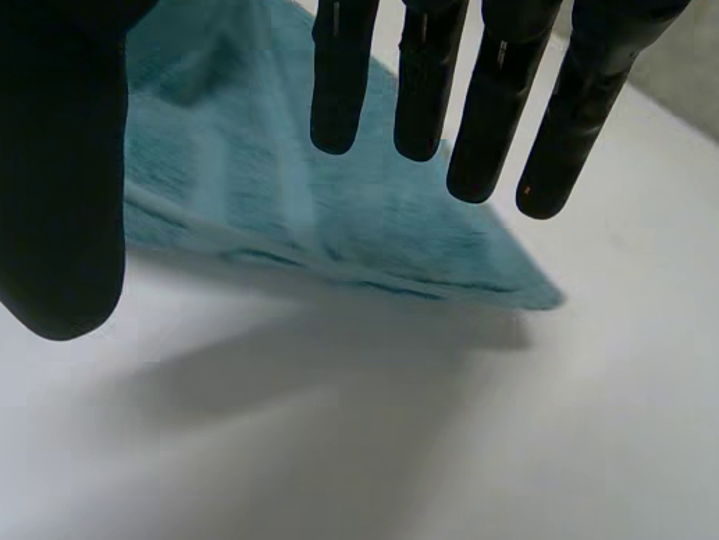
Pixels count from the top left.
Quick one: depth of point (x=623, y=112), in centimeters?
about 52.9 cm
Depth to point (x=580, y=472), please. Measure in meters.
about 0.185 m
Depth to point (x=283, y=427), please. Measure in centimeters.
about 15.4 cm
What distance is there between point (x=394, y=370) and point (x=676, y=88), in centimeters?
about 56.1 cm
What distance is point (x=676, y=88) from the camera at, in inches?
about 23.2 in
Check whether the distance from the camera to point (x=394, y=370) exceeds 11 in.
no
